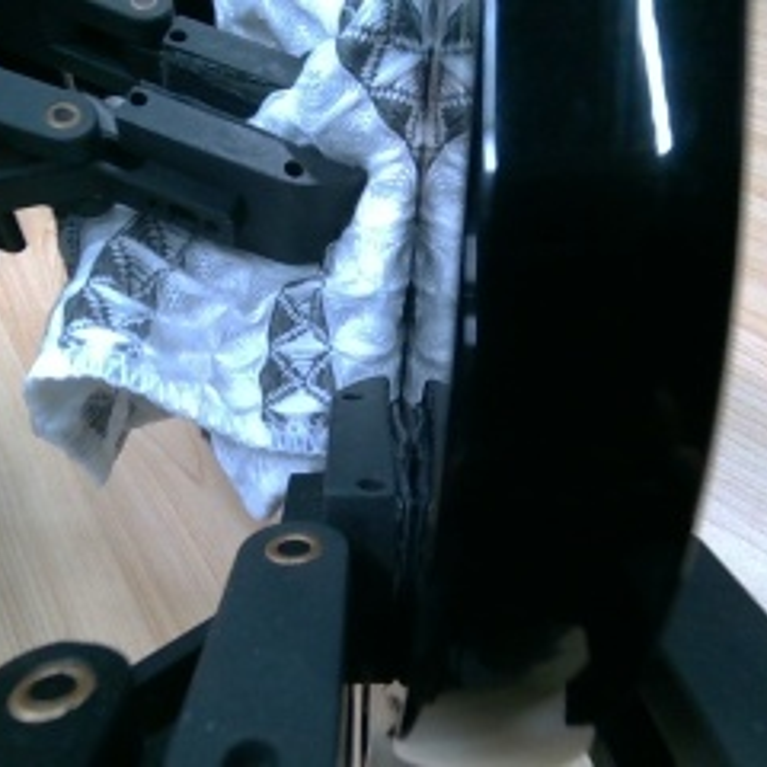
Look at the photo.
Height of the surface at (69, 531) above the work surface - 0.000 m
